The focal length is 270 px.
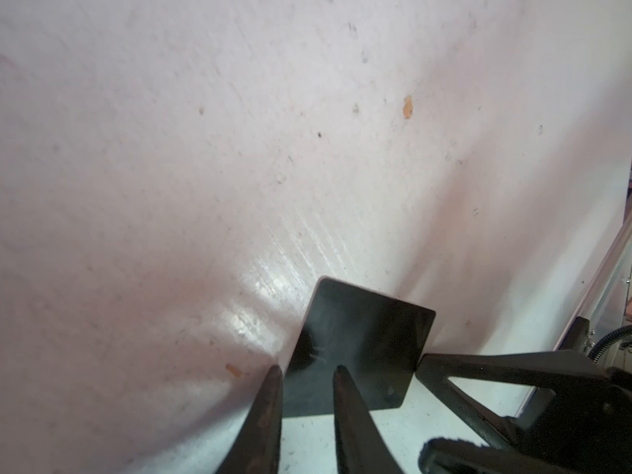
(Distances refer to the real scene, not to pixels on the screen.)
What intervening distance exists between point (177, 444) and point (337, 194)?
0.295ft

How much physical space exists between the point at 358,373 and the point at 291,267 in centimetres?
6.5

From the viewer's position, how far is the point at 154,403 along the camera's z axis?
0.245 feet

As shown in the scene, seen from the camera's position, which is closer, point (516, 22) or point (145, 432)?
point (145, 432)

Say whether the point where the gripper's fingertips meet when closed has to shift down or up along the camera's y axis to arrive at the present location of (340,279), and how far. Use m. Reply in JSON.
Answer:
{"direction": "up", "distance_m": 0.034}

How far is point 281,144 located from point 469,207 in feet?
0.37

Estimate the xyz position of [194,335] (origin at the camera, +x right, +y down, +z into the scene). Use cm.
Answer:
(-3.6, 2.7, 7.7)

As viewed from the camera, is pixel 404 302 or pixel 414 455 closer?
pixel 404 302

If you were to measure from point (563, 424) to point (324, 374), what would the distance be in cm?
12.3

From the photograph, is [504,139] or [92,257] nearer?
[92,257]

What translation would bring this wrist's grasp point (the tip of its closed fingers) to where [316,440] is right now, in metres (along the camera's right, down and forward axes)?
(0.004, 0.034, 0.022)

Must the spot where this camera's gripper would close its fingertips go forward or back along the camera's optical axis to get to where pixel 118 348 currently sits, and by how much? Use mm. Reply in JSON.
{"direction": "back", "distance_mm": 28}

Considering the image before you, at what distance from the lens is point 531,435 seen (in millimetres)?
139

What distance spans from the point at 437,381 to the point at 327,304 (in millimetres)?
88

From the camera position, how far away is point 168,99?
0.06 m

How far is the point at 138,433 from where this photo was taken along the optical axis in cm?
7.4

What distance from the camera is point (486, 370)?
135 mm

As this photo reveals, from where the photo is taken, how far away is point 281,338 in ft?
0.31

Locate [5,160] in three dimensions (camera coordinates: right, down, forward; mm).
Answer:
(-59, -14, 49)

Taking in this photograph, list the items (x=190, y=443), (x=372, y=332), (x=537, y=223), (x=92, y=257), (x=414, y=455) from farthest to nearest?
(x=537, y=223) → (x=414, y=455) → (x=372, y=332) → (x=190, y=443) → (x=92, y=257)

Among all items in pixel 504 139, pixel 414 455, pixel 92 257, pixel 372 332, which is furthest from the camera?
pixel 414 455

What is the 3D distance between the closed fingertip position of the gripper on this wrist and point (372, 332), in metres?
0.04

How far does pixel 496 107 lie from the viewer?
13.6 centimetres

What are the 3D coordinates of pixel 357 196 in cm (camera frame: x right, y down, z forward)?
(1.5, -1.4, 9.8)

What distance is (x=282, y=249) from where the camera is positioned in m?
0.09

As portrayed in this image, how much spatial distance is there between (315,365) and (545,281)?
23.9cm

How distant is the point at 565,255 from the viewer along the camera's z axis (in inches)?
9.92
